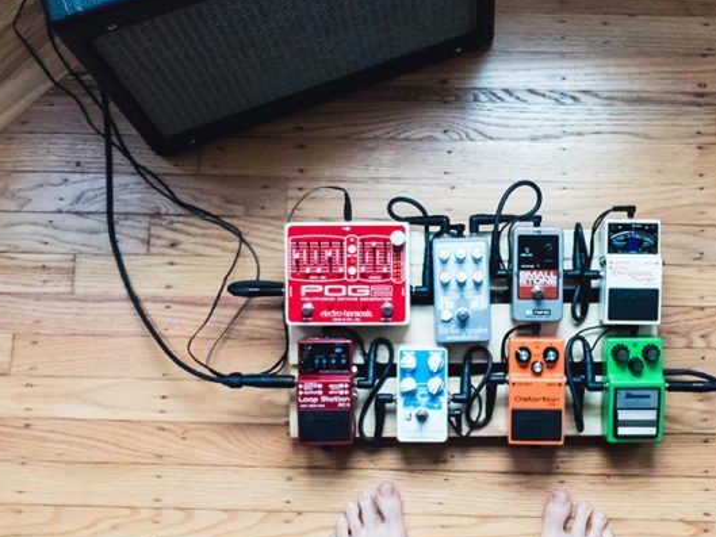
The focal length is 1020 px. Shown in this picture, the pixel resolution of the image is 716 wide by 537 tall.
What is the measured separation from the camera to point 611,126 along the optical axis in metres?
1.62

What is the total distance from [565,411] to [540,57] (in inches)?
23.1

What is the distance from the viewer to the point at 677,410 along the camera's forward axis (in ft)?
5.02

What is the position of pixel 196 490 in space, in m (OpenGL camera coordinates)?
(-0.24, -0.33, -1.59)

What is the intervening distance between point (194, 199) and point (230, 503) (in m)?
0.48

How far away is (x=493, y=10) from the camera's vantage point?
1.57 metres

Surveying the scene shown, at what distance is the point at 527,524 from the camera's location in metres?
1.52

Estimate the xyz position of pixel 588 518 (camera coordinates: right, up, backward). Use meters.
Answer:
(0.34, -0.38, -1.50)

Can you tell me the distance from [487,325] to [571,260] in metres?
0.17

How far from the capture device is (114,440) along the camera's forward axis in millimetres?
1613

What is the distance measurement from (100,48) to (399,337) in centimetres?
57

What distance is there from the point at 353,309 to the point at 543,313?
27 centimetres

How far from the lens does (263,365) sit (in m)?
1.61

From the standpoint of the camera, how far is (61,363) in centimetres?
164

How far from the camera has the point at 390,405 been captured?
1514 mm

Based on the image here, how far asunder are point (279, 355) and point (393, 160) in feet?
1.17

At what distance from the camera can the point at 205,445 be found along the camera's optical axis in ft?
5.23

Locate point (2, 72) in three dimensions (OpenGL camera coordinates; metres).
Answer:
(-0.58, 0.32, -1.74)
